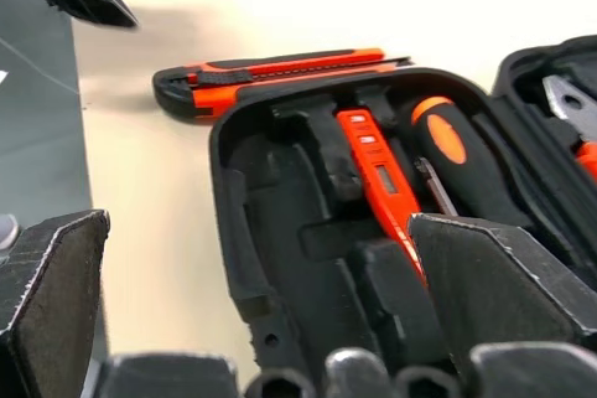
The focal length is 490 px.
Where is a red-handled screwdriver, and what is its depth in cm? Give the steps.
Position in the image: (380, 184)
Edge pixels: (368, 200), (407, 180)
Apparent size = sqrt((407 - 368)**2 + (200 - 180)**2) = 44 px
Real size ~ 2.1 cm
Depth = focal length * real size / apparent size = 490 * 2.1 / 44 = 23.4 cm
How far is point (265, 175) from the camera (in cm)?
24.3
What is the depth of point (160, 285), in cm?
21.5
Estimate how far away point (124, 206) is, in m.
0.243
